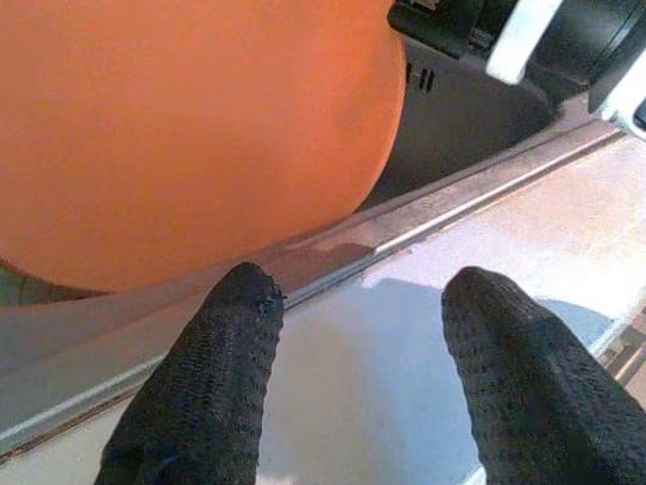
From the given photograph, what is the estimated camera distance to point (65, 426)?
0.119 meters

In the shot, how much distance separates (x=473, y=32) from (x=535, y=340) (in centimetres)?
9.6

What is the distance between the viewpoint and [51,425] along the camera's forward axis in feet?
0.383

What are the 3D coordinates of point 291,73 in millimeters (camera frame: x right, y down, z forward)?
(-12, -64, 190)

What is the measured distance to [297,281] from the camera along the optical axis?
16.2 centimetres

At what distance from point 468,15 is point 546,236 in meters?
0.106

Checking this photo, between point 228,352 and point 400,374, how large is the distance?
0.266ft

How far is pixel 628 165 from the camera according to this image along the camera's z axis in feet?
0.883

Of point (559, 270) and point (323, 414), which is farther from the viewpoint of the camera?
point (559, 270)

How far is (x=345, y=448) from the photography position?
0.122m

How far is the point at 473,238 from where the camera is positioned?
0.651ft

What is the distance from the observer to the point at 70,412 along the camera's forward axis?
0.391ft

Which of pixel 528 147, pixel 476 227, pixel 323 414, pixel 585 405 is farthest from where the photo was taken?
pixel 528 147

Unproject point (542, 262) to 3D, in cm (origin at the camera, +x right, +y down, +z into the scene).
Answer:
(8.4, 0.8, 19.1)

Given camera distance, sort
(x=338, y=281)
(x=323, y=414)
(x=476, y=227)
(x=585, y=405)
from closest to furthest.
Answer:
(x=585, y=405)
(x=323, y=414)
(x=338, y=281)
(x=476, y=227)

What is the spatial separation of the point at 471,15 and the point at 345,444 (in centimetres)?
11.6

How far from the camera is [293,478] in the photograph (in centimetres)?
11.4

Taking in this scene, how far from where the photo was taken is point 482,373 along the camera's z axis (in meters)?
0.082

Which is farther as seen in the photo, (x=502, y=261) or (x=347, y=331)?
(x=502, y=261)

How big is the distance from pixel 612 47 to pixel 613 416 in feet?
0.319

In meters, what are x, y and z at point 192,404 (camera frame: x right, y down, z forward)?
(-0.017, 0.021, 0.063)

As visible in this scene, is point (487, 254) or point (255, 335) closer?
point (255, 335)
